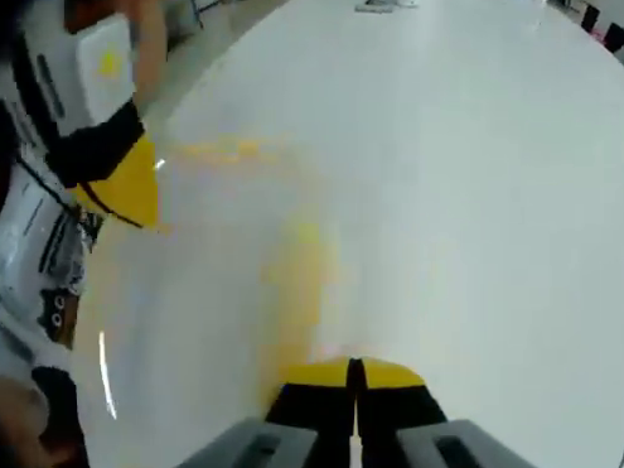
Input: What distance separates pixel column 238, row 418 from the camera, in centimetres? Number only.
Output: 14.3
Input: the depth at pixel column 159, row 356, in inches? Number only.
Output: 6.9
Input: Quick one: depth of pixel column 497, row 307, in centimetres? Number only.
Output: 13.7
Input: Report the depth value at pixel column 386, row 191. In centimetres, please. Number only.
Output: 19.2
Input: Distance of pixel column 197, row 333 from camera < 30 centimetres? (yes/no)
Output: Yes
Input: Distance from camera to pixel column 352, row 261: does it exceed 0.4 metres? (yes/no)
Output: No
